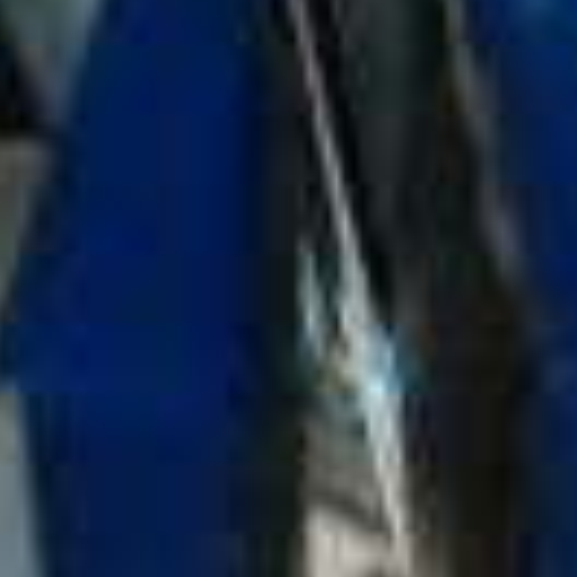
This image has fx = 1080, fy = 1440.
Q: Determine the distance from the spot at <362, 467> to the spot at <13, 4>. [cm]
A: approximately 8.5cm
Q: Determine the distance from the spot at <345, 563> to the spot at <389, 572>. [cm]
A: approximately 1.0cm
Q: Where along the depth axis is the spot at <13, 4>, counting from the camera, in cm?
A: approximately 15.2cm
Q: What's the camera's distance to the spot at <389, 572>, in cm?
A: approximately 19.6cm
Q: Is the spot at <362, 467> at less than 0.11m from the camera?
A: no
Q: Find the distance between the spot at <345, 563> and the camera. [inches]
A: approximately 8.0in
